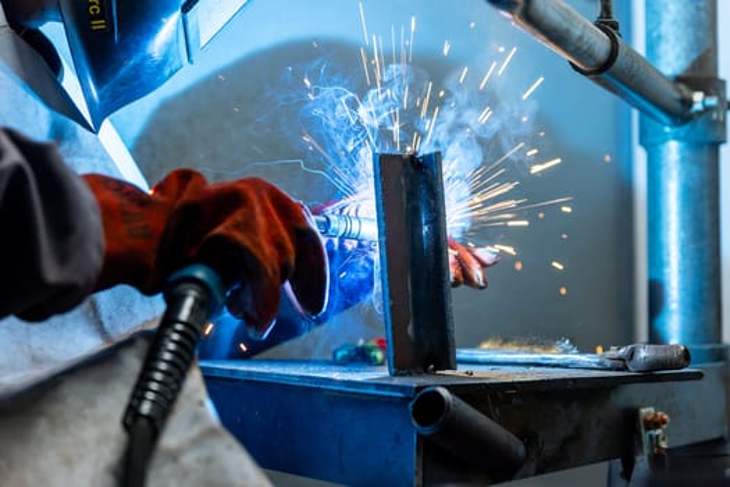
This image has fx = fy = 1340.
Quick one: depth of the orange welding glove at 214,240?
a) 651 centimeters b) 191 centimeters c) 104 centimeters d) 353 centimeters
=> c)
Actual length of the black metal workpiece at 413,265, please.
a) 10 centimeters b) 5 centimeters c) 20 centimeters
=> c)
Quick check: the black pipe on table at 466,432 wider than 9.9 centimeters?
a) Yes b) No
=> b)
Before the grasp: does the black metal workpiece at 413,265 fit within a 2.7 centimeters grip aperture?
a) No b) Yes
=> a)
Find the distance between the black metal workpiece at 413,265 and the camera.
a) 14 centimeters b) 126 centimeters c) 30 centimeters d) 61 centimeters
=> b)
